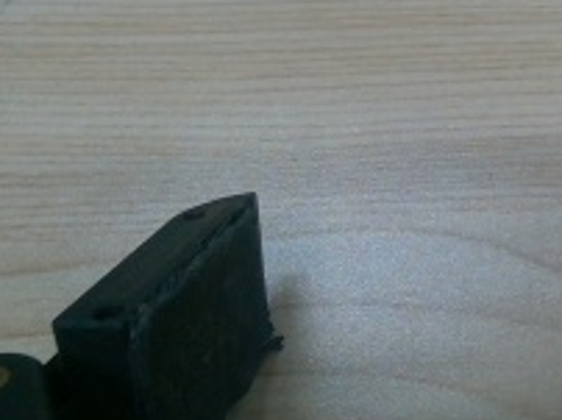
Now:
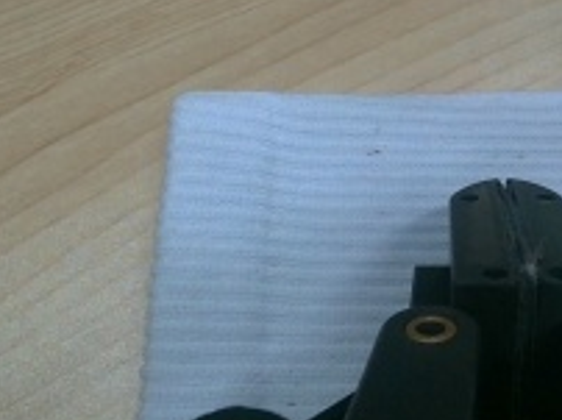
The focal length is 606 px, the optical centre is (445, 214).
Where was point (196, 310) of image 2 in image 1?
out of view
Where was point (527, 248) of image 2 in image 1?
on the gripper
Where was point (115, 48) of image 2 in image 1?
out of view
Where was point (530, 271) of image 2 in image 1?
on the gripper
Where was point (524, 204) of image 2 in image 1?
on the gripper
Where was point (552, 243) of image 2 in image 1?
on the gripper
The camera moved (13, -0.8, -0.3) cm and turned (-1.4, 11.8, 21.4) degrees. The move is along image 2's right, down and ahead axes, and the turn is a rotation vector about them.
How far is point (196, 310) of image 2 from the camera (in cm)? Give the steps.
Match in image 1: out of view, so can't triangulate
Depth ~ 10.9 cm
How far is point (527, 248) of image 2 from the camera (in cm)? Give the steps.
Match in image 1: it moves with the camera, so can't triangulate
Depth ~ 8.2 cm
